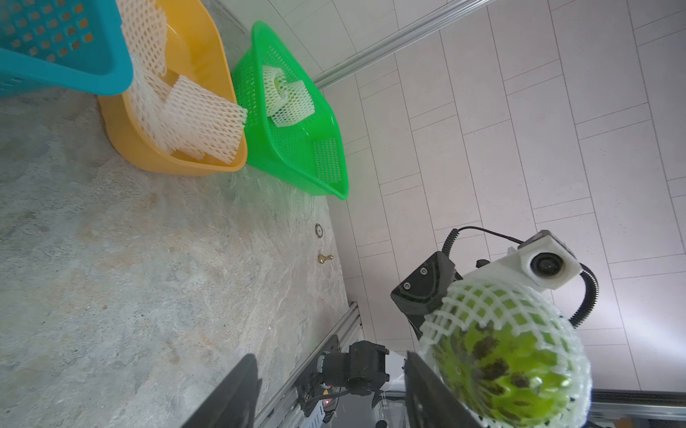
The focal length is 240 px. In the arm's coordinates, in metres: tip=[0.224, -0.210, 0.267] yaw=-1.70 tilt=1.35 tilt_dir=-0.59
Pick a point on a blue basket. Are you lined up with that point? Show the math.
Blue basket: pixel (63, 45)
Spot straight below the gripper: (50, 378)
Error right in the image ≈ -0.119 m (measured in the arm's xy plane; from this camera angle, the point appears right of the landing spot)
Error up in the image ≈ 0.204 m
Image right, in the arm's axes = (cos(yaw), sin(yaw)) = (cos(-1.70), sin(-1.70)) = (-0.129, -0.992)
Image up, in the arm's axes = (-sin(yaw), cos(yaw)) = (0.992, -0.129)
Move = error right × image right + error up × image up = -0.119 × (-0.129, -0.992) + 0.204 × (0.992, -0.129) = (0.218, 0.092) m
Target = tip + move = (0.224, -0.210) + (0.218, 0.092) = (0.442, -0.118) m
Length of the move = √(0.218² + 0.092²) = 0.237 m
Lined up (within 0.02 m)? 0.237 ≥ 0.02, so no
